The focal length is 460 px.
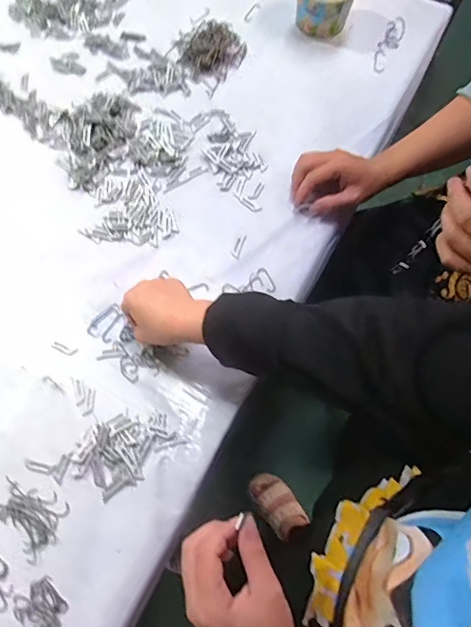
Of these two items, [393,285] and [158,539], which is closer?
[158,539]

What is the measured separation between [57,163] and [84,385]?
33.0 centimetres

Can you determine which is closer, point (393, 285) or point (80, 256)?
point (80, 256)

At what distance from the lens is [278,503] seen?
3.795 ft

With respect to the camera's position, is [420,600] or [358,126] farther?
[358,126]

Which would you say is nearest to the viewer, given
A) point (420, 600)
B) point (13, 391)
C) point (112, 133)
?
point (420, 600)

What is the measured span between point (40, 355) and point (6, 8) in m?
0.625

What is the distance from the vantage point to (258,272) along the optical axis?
598 mm

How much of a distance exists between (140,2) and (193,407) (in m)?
0.692

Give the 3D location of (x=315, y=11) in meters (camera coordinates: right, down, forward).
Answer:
(0.121, -0.465, 0.710)

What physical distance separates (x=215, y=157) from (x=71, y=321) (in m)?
0.305

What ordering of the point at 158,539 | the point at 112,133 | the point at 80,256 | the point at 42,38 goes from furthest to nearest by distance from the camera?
the point at 42,38, the point at 112,133, the point at 80,256, the point at 158,539

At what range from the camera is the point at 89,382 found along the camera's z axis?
540mm

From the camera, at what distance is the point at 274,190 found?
0.648 m

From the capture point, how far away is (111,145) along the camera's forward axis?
25.62 inches

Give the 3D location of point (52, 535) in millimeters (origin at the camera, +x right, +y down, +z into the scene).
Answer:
(-195, 234, 481)

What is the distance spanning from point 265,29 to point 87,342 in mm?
574

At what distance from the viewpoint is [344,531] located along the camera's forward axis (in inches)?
16.72

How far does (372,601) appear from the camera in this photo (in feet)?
1.125

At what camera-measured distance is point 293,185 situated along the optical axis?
0.629m

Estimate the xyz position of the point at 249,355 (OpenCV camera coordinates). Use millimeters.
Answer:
(11, 39, 433)

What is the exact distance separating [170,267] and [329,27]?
0.474 meters

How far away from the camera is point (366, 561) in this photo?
1.203 ft
